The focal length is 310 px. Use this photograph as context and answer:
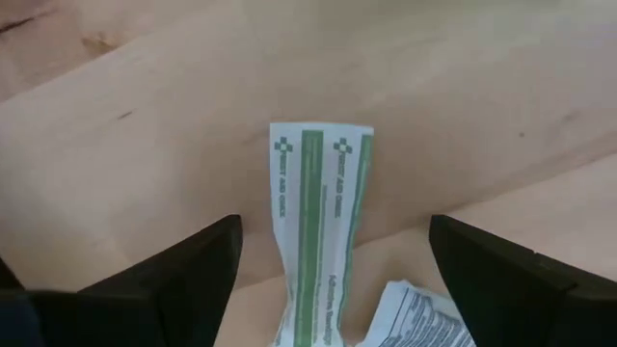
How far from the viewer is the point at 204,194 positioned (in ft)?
0.36

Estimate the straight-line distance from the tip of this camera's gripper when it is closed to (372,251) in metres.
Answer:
0.02

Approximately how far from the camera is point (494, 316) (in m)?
0.08

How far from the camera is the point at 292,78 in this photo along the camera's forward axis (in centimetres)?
9.8

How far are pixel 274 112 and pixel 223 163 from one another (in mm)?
25

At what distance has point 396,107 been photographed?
0.10 m

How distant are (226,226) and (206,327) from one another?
27 millimetres

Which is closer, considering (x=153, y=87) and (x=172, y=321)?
(x=172, y=321)

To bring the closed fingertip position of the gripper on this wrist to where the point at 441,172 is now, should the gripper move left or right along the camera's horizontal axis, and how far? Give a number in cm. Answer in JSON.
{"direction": "right", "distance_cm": 3.6}

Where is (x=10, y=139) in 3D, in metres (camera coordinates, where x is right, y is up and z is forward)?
(-0.101, 0.012, 0.103)

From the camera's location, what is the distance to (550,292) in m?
0.06

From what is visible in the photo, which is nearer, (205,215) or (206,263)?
(206,263)

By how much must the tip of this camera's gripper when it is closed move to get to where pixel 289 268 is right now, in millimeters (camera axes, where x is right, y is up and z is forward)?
(-18, -16, 9)

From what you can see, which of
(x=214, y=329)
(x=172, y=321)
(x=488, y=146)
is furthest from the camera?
(x=488, y=146)

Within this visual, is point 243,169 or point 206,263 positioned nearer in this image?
point 206,263

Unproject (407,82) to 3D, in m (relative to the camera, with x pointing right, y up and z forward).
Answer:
(0.031, 0.030, 0.099)

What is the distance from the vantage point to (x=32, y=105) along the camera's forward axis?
0.329ft

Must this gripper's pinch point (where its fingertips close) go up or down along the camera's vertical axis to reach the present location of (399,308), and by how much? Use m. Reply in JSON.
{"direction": "down", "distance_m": 0.033}

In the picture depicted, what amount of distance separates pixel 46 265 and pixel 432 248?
0.472 ft

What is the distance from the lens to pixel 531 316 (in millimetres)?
65

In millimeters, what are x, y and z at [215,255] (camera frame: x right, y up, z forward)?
(-26, -21, 84)

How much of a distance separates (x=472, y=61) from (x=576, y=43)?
3.3 cm

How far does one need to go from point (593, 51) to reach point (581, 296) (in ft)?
0.28

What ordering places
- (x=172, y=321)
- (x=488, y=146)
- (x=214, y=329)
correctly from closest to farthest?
(x=172, y=321) < (x=214, y=329) < (x=488, y=146)

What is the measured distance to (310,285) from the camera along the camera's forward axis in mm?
120

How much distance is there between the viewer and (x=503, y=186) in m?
0.11
